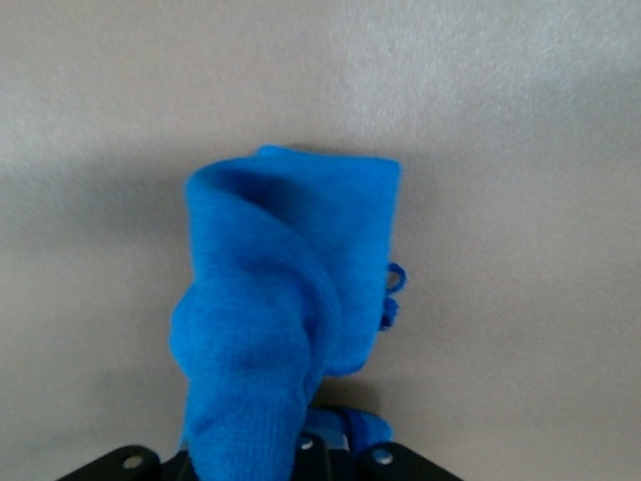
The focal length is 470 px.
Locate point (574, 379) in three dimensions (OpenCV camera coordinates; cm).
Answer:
(8.1, 4.4, 15.4)

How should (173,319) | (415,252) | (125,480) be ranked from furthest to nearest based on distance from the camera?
1. (415,252)
2. (173,319)
3. (125,480)

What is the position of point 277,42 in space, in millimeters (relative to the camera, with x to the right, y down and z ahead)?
(-12, -56, 132)

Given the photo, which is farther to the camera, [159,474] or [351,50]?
[351,50]

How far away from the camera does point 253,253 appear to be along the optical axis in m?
0.119

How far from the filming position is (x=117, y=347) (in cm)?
15.4

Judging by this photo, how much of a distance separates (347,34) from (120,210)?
85mm

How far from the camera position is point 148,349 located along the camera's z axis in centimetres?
15.4

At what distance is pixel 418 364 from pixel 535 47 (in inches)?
3.93

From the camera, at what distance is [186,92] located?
0.135 metres

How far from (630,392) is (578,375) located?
0.018m

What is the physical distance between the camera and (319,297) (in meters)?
0.124

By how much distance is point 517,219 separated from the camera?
0.142m

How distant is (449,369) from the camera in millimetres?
154

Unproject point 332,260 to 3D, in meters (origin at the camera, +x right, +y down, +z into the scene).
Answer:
(0.003, 0.006, 0.136)

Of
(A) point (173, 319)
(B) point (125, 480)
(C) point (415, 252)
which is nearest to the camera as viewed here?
(B) point (125, 480)

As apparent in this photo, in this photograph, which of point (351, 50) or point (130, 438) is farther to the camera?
point (130, 438)

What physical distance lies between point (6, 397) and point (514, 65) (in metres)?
0.195

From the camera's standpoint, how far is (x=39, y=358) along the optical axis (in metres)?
0.156

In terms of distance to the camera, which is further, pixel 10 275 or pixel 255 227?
pixel 10 275

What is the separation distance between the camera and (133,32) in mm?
132

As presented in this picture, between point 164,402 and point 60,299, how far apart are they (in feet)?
0.159
